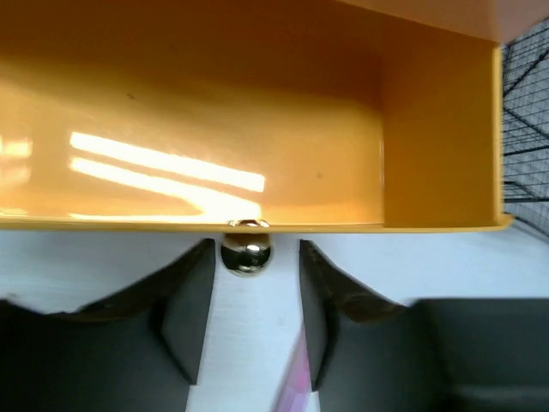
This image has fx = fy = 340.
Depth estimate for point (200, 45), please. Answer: around 170 mm
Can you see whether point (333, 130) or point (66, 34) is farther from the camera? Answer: point (333, 130)
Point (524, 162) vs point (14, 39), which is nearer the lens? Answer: point (14, 39)
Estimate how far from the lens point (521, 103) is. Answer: around 427 mm
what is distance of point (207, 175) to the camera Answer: around 179 mm
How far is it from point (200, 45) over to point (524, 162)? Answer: around 440 mm
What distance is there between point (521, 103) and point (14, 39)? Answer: around 521 mm
